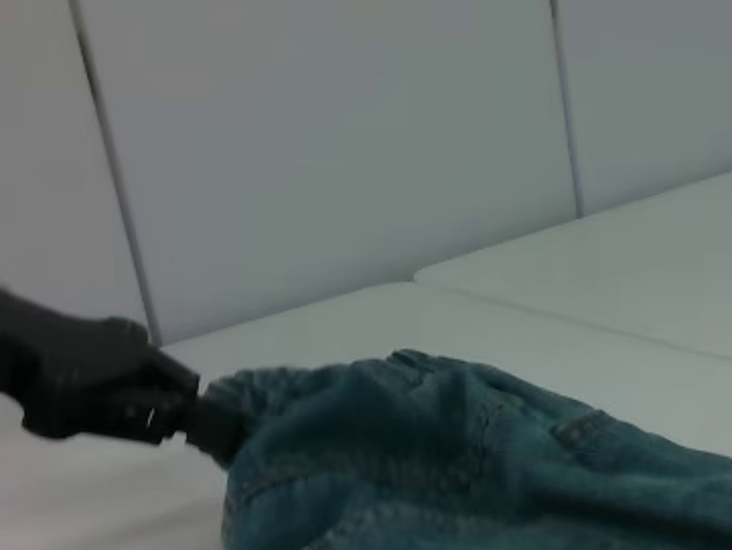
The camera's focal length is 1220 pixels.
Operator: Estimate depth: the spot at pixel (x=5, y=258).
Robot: 83.8 cm.
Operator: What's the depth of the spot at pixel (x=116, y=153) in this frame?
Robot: 85.8 cm.
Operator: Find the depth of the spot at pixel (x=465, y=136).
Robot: 97.1 cm.
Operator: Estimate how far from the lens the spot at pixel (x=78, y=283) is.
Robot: 86.1 cm.
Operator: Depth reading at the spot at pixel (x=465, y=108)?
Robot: 96.7 cm.
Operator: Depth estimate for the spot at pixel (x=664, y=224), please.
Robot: 95.1 cm.
